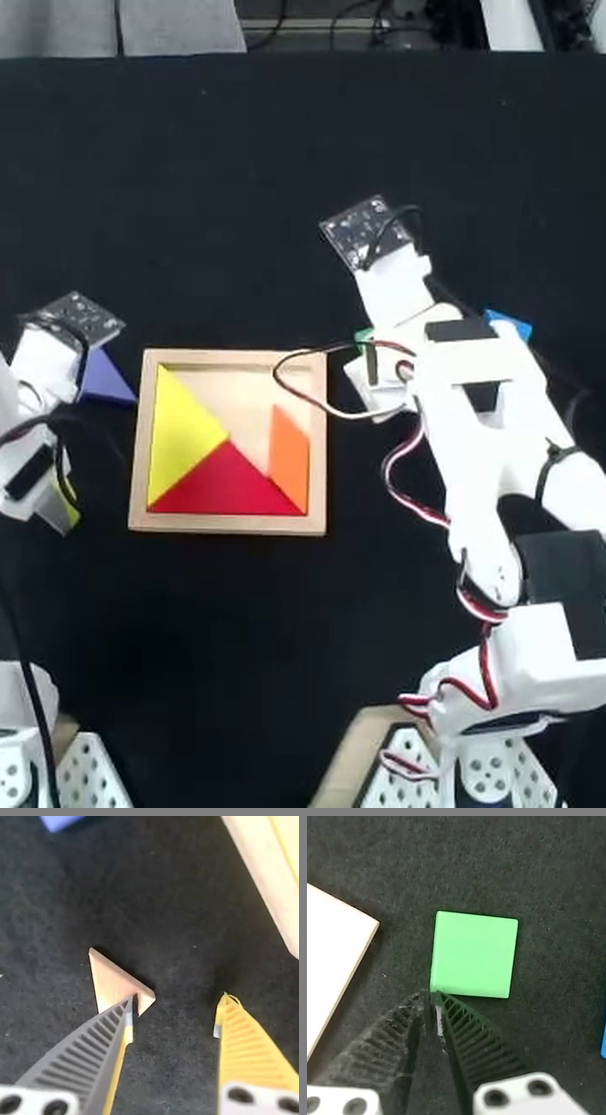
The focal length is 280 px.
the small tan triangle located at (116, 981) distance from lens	4.6 in
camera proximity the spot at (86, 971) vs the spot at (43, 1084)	the spot at (43, 1084)
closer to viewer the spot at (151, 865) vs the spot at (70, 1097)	the spot at (70, 1097)
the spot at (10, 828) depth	3.6 in
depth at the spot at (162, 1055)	5.6 in
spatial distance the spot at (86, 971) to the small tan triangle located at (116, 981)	0.5 in
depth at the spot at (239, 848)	3.8 in
